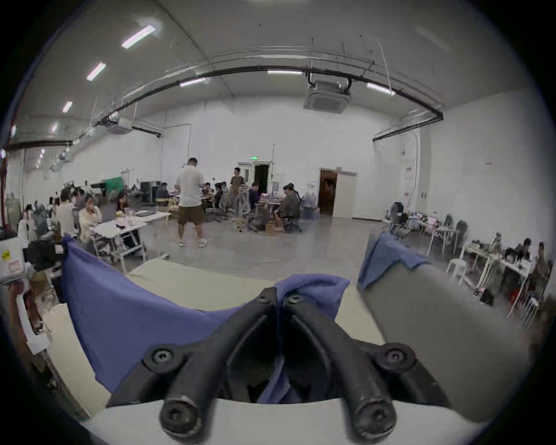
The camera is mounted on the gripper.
How much distance separates the camera from the spot at pixel (212, 100)?
=> 6.01 meters
Is it the spot at pixel (178, 240) or the spot at pixel (258, 266) that's farther from the camera?
=> the spot at pixel (178, 240)
Which is at less depth: the spot at pixel (407, 153) or the spot at pixel (181, 216)?
=> the spot at pixel (181, 216)
